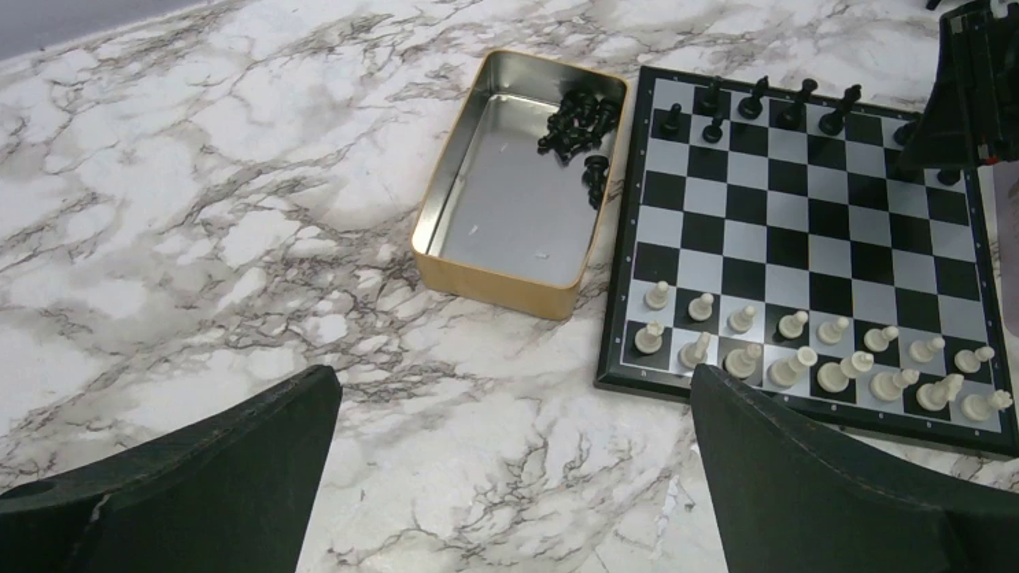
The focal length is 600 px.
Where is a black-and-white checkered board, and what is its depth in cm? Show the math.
Location: (776, 217)
Edge pixels: (619, 226), (993, 290)
Size in the image = sqrt((993 - 619)**2 + (290 - 226)**2) = 379 px
Physical size ~ 27.9 cm
Depth = focal length * physical size / size in the image = 600 * 27.9 / 379 = 44.2 cm
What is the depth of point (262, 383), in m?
0.397
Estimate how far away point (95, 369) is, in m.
0.396
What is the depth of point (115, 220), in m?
0.443
